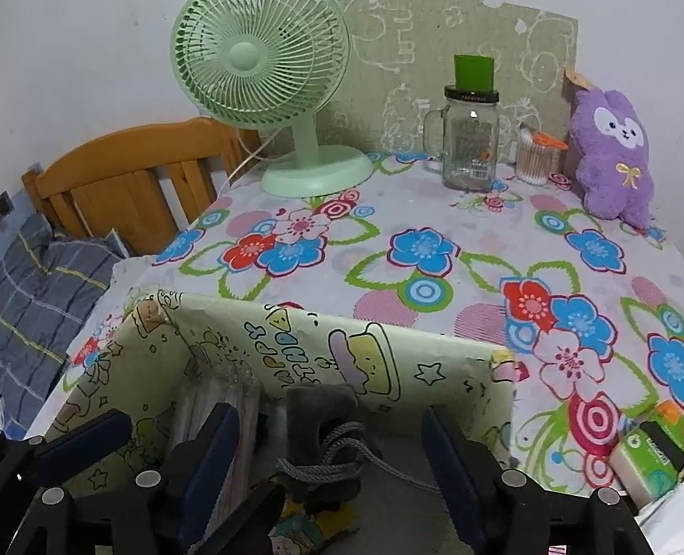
(1) Find the flowered counter. Give the pixel, then the depth in metres.
Solution: (445, 285), 0.304 m
(2) How far do you reckon the surface at (479, 369) is from the surface at (105, 351)?
Solution: 0.184 m.
(3) Tell me how far into the scene the yellow cartoon-print box at (423, 375) sits, measured from the camera.
Solution: 0.144 m.
(4) If I'm looking through this camera, how far away is the surface at (130, 504)?
Solution: 0.055 m.
(5) Please tell me the depth of the green fan as seen from the camera.
Solution: 0.319 m.
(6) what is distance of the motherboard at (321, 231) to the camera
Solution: No motherboard visible.
